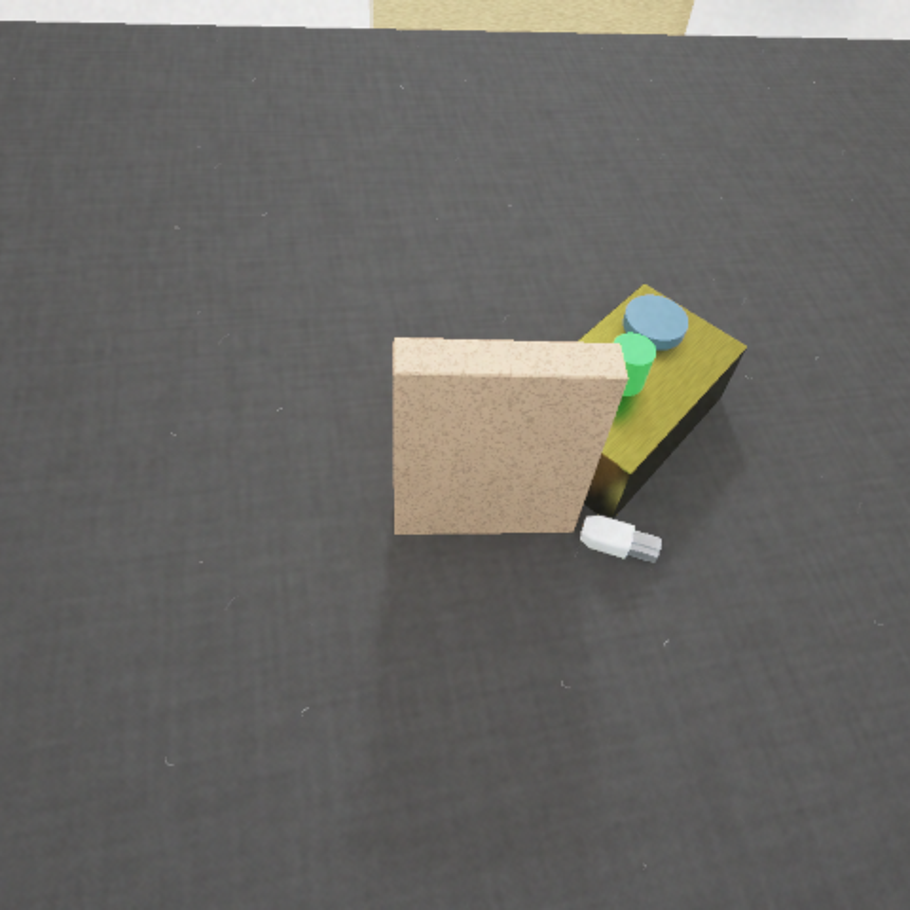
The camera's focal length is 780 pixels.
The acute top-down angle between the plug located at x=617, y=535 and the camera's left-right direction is 18°.
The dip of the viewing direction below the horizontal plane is 54°.
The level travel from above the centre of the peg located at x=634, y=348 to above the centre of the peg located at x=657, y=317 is 47 millimeters.
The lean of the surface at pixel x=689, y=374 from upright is 90°.
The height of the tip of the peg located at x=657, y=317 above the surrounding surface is 8 millimeters.
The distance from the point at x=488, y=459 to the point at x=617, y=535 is 89 millimeters.
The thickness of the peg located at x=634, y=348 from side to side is 22 millimeters.
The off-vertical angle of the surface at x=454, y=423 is 0°.
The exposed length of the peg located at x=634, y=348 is 24 millimeters.
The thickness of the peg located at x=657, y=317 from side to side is 36 millimeters.
